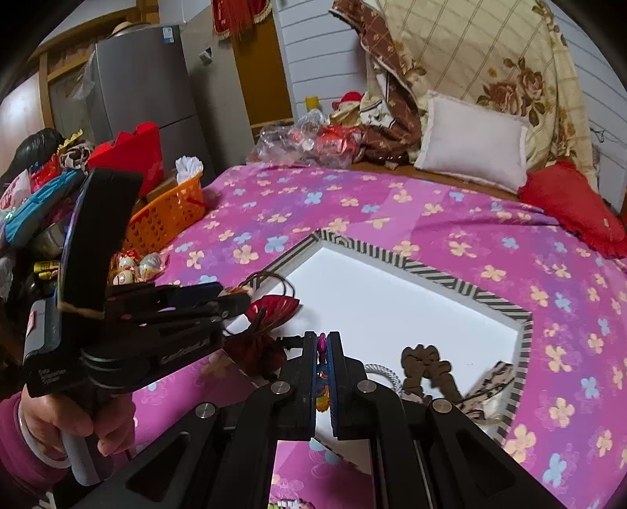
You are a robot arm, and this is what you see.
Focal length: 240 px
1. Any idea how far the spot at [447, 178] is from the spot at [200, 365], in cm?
roughly 82.3 centimeters
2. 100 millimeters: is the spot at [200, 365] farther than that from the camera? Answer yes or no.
yes
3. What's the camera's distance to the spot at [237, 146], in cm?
The depth is 142.4 centimeters.
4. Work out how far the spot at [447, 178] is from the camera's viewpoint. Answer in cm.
I'd say 65.8 centimeters.
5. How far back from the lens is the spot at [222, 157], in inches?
Estimated at 60.9 inches.
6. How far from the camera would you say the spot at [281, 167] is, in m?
0.786 meters.
